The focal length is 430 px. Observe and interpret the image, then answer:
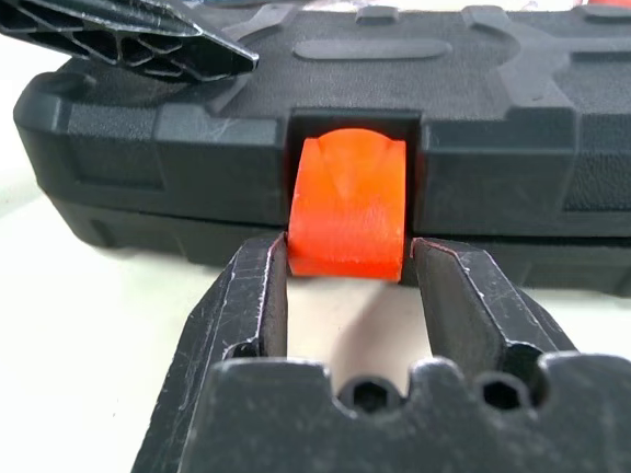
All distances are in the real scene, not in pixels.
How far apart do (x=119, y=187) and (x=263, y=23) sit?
9.6cm

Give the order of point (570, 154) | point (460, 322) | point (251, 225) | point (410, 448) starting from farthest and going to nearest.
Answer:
point (251, 225)
point (570, 154)
point (460, 322)
point (410, 448)

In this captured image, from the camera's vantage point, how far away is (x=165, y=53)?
0.128 m

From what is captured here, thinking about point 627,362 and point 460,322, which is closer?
point 627,362

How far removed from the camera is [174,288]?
15.3 centimetres

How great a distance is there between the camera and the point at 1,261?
166 millimetres

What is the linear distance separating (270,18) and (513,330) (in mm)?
173

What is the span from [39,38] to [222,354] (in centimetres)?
12.2

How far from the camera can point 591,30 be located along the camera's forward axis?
0.516 feet

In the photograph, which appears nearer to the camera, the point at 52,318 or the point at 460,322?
the point at 460,322

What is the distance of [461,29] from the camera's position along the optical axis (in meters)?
0.168

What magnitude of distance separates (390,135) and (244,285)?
6.1 centimetres

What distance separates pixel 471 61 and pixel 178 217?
107 millimetres

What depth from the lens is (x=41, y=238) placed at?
17.6 centimetres

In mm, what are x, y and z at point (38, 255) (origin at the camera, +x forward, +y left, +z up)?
(168, 108, -8)

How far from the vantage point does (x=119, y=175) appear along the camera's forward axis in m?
0.132

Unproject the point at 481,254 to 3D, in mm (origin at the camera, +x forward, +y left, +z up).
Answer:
(88, -34, -4)

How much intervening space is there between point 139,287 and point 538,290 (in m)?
0.137

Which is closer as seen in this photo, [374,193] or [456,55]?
[374,193]

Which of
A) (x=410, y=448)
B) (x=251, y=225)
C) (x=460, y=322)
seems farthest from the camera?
(x=251, y=225)

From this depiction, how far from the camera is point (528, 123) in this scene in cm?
10.3

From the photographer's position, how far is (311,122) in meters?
0.114

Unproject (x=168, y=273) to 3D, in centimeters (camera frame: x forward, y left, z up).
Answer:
(15.9, 5.4, -1.4)
